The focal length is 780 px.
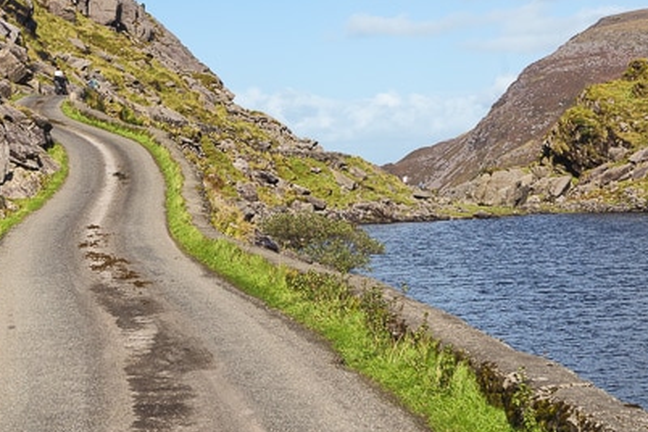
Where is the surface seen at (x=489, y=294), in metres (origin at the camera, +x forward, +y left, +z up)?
(47.07, -9.71, -4.56)

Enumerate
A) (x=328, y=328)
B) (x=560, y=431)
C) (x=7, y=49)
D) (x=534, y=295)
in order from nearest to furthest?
(x=560, y=431), (x=328, y=328), (x=534, y=295), (x=7, y=49)

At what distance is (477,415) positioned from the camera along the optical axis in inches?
490

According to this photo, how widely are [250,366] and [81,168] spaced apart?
36.5 meters

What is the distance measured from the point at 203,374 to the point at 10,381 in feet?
12.2

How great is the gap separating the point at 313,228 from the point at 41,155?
2322 centimetres

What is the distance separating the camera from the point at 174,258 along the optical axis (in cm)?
2802

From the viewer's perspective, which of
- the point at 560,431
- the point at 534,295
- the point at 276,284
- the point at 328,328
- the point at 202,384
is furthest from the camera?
the point at 534,295

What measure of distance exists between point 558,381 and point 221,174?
62538mm

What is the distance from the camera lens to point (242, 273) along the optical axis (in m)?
24.7

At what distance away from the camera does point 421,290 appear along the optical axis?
49.6 m

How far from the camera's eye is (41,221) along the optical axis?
1375 inches

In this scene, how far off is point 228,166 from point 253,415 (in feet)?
216

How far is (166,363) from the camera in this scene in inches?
624

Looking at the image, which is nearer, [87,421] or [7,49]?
[87,421]

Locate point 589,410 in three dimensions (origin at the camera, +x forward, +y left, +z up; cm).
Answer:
(1115, -363, -265)

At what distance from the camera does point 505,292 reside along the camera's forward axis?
1856 inches

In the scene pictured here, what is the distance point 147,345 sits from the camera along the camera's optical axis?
17.1 metres

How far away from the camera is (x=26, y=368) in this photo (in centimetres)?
1569

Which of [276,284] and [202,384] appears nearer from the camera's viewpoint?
[202,384]

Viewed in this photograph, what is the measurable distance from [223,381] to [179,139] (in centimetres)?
5720

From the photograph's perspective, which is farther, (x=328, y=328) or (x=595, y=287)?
(x=595, y=287)

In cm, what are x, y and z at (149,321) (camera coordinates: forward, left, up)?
(1925, 433, -260)
